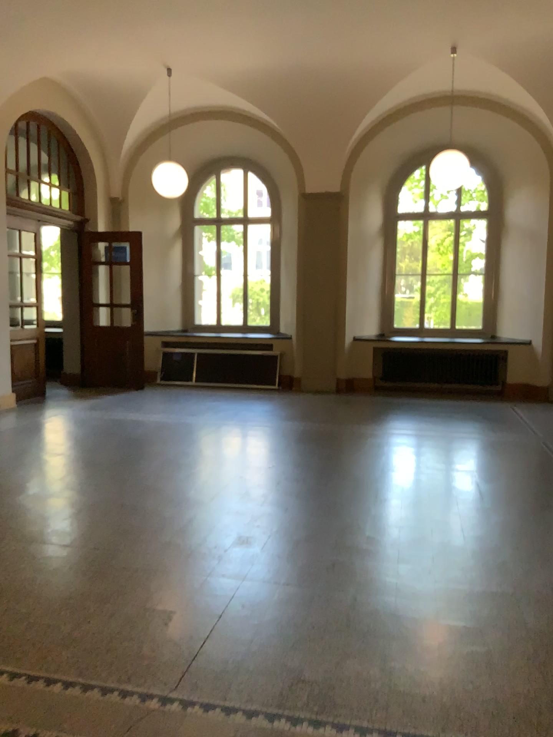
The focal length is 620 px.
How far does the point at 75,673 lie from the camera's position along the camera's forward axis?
2461 mm

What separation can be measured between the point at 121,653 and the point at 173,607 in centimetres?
43

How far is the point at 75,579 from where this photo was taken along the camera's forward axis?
3.29 metres

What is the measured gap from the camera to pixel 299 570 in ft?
11.3

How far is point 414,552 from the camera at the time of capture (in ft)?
12.1

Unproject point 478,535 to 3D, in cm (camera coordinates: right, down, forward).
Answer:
(130, 112, 396)

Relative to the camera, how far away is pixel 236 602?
306 centimetres

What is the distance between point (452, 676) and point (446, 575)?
946 mm

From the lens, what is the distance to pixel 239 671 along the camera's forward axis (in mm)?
2471

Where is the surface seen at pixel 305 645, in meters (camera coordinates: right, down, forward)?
(0.13, 1.23, 2.67)

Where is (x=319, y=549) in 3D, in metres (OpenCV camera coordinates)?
(0.27, 1.14, 3.71)

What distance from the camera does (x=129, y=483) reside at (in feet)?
16.4

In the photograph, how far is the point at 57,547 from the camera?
3697 millimetres

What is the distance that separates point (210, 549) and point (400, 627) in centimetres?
130

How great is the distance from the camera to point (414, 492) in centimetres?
485
